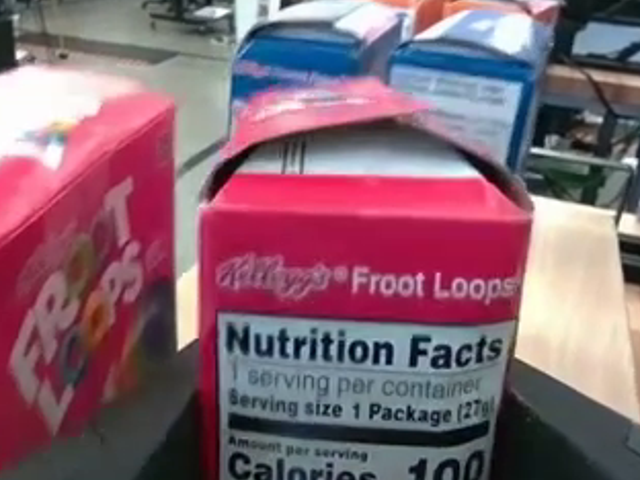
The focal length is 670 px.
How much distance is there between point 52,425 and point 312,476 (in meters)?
0.05

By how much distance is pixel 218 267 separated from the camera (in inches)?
3.06

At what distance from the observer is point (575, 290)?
0.33 metres

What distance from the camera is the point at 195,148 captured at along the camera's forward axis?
3.49 metres

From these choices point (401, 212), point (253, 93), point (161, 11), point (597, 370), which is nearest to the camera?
point (401, 212)

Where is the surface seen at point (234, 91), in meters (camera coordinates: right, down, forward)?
(-0.027, -0.046, 0.208)

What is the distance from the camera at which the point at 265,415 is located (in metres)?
0.08

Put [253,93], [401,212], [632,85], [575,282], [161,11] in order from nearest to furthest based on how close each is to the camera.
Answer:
[401,212] → [253,93] → [575,282] → [632,85] → [161,11]

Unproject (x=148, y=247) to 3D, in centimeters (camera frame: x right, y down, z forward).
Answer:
(-3.5, 0.2, 13.3)

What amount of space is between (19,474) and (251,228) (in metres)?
0.04

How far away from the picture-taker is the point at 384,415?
8.2 centimetres

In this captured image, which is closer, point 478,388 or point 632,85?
point 478,388

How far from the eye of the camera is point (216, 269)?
0.255ft

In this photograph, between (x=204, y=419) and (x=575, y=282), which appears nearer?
(x=204, y=419)

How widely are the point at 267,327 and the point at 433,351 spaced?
2.0cm

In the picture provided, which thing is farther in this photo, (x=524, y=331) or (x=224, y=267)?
(x=524, y=331)

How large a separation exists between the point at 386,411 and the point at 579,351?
0.22 metres

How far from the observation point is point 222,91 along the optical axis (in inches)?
173.98

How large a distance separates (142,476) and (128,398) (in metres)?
0.02

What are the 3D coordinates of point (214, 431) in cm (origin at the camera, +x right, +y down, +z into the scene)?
(-1.4, 2.4, 8.4)

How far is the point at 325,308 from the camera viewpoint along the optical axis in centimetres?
7.9

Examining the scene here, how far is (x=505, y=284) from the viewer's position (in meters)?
0.08

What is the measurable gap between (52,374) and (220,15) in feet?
20.24
